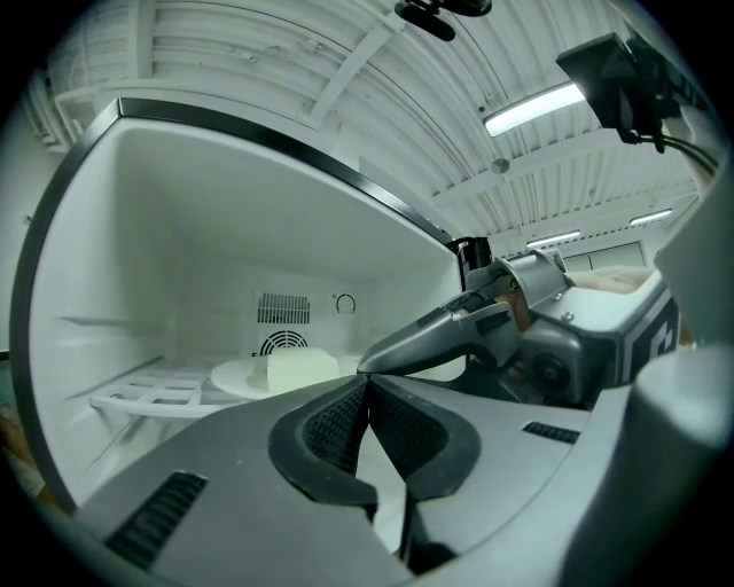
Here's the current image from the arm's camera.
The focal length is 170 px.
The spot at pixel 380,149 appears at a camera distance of 2.75 meters.
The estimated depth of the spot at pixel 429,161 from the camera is 3.03 meters.
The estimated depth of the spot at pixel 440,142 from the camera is 2.56 meters.
